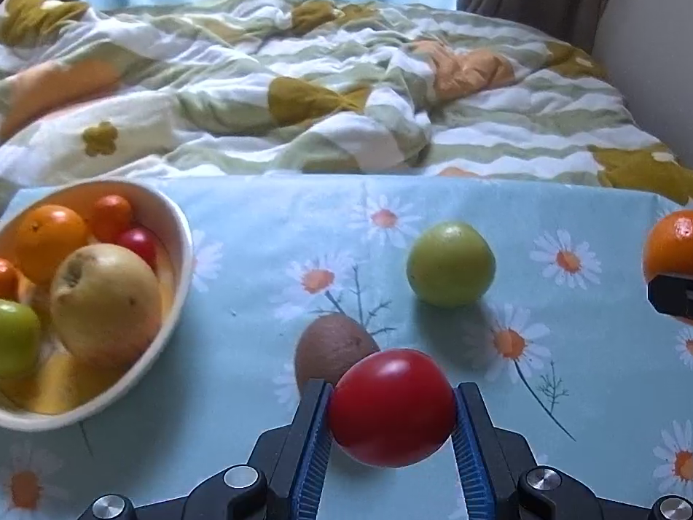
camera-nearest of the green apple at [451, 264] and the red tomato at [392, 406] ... red tomato
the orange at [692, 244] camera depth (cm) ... 17.3
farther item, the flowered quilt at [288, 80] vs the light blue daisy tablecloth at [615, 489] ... flowered quilt
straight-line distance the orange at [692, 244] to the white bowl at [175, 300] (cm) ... 27.3
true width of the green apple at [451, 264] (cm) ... 5.6
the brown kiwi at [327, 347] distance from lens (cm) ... 23.3
